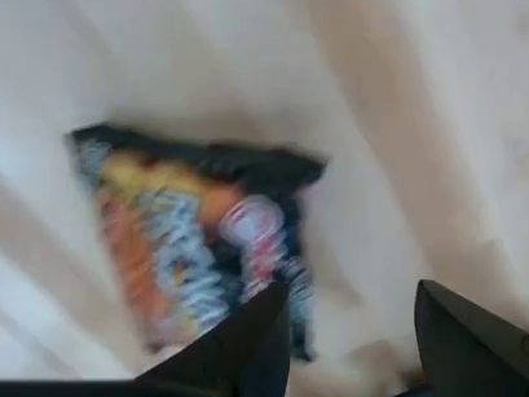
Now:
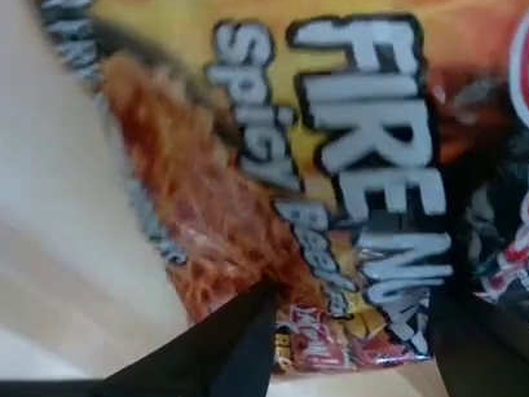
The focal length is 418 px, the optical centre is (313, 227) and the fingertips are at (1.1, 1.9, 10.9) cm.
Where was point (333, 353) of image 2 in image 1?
[183, 336]
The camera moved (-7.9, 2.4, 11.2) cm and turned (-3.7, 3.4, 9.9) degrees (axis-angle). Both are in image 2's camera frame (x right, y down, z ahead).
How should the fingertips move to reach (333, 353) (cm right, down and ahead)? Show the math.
Same point in image 1: (183, 336)
Lens distortion: small
With the camera's turn undone = (183, 336) rotated by (3.7, -3.4, -9.9) degrees = (176, 332)
Parallax in x = 176 - 333 = -157 px
Pixels from centre = 176 - 313 = -137 px
Depth = (focal length × move right - pixels from centre × move ahead) / parallax = (418 × (-7.9) - (-137) × 11.2) / (-157) = (-3302.2 - (-1534.4)) / (-157) = -1767.8 / (-157) = 11.3 cm
Right of the camera = (x - centre x) × depth / focal length = (333 - 313) × 11.3 / 418 = 0.5 cm
Down from the camera = (y - centre y) × depth / focal length = (353 - 227) × 11.3 / 418 = 3.4 cm
Offset = (right, down, depth) - fingertips = (0.5, 3.4, 11.3) - (1.1, 1.9, 10.9) = (-0.6, 1.5, 0.4) cm
Between the fingers? maybe
